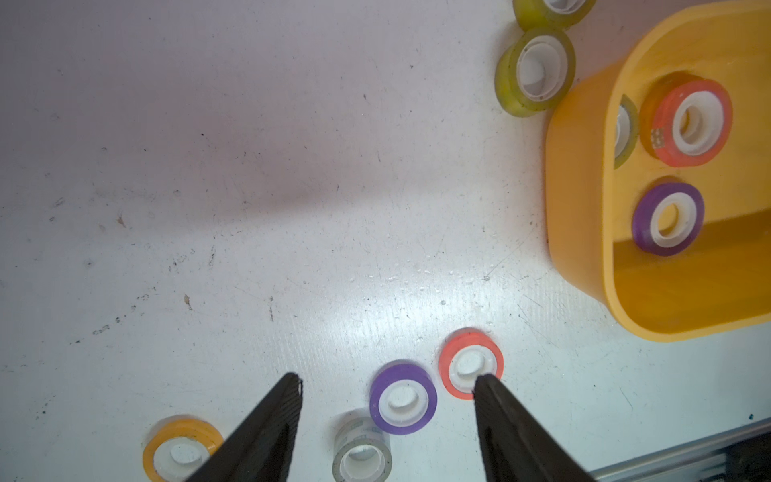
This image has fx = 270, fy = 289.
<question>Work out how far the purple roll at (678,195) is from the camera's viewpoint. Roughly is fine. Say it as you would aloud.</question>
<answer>Twenty centimetres</answer>
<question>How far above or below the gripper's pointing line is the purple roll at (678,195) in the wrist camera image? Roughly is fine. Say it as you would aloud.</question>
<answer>Up by two centimetres</answer>
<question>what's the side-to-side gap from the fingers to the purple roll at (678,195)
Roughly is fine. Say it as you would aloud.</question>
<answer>Right by twenty-two centimetres</answer>
